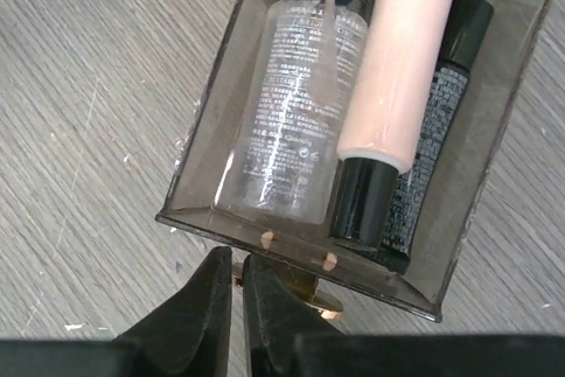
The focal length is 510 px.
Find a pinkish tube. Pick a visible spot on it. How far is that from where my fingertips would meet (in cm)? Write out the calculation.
Where the fingertips would meet: pixel (234, 260), depth ≈ 14.9 cm
Pinkish tube: pixel (404, 35), depth ≈ 14.2 cm
Forward = object depth − fingertip depth = 14.2 − 14.9 = -0.7 cm
Right of the fingertips ≈ 4.8 cm
Down from the fingertips ≈ -6.4 cm
Total distance = √(forward² + right² + down²) = √((-0.7)² + 4.8² + (-6.4)²) = 8.0 cm
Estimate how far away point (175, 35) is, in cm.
20.4
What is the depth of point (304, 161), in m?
0.15
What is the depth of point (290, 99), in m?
0.15
